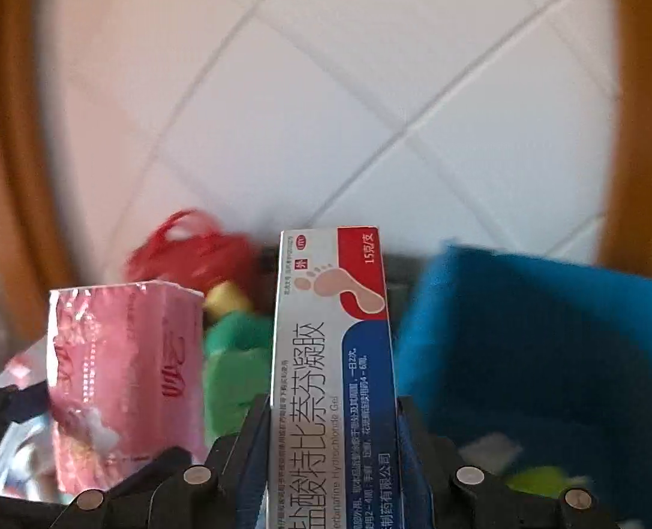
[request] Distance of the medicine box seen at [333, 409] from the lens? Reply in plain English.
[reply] The medicine box seen at [333, 409] is at a depth of 112 mm.
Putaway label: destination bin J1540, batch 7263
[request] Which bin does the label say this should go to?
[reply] Bin J1540
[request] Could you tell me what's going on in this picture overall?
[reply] A gripper's dark jaws are around an upright carton with Chinese writing on it. To the left are a pink package, a green item and something red, and to the right is a blue open container with a few things inside. A pale wall with diagonal lines stands behind everything.
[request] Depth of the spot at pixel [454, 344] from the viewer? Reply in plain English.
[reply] Measured from the camera, the spot at pixel [454, 344] is 550 mm away.
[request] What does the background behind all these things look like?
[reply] A white, tile-like wall with diagonal lines
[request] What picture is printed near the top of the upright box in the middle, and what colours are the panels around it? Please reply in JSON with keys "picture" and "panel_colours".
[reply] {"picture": "a bare foot or footprint", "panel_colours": ["red", "blue", "white"]}
